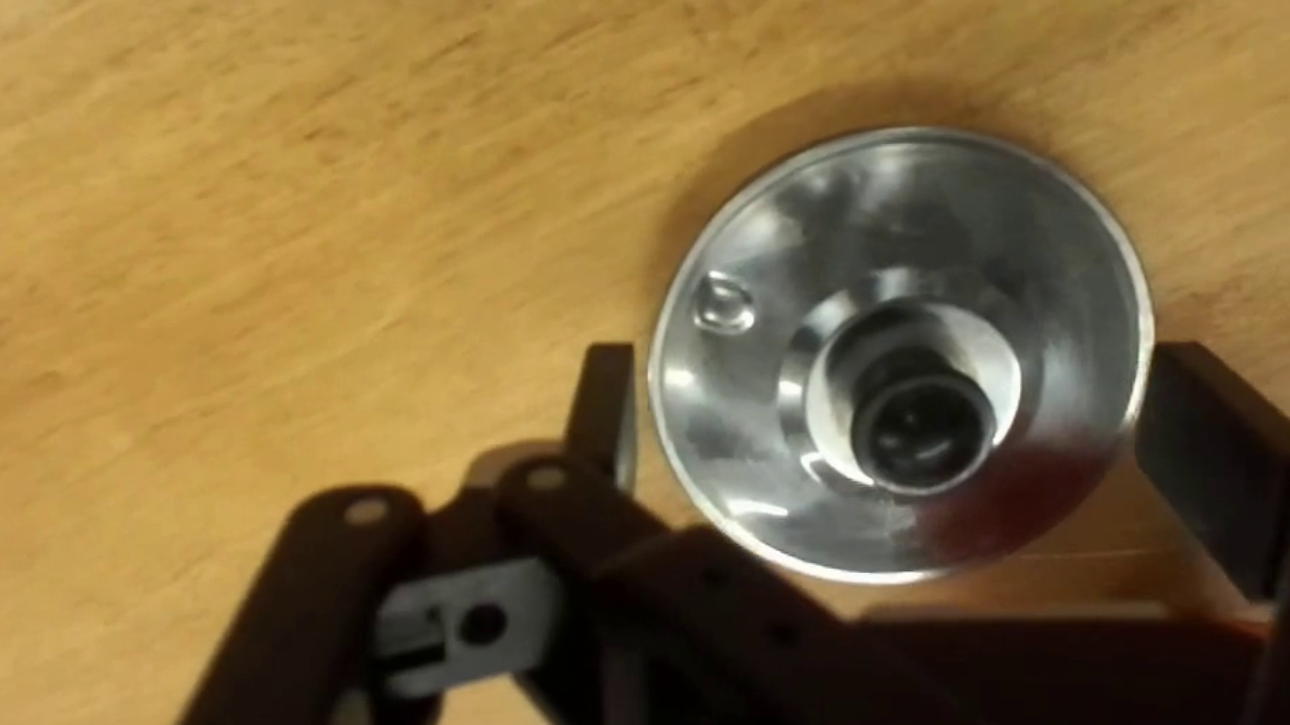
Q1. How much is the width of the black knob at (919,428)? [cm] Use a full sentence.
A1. For the black knob at (919,428), the width is 2.3 centimeters.

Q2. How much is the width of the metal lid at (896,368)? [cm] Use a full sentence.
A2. For the metal lid at (896,368), the width is 8.8 centimeters.

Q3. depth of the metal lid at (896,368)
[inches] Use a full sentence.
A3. The metal lid at (896,368) lies at roughly 6.6 inches from the camera.

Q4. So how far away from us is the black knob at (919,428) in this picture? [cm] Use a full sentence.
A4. The distance between the lens and the black knob at (919,428) is 16.8 centimeters.

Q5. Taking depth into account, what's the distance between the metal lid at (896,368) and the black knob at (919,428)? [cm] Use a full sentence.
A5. Measured point to point, the metal lid at (896,368) and the black knob at (919,428) are 1.1 centimeters apart.

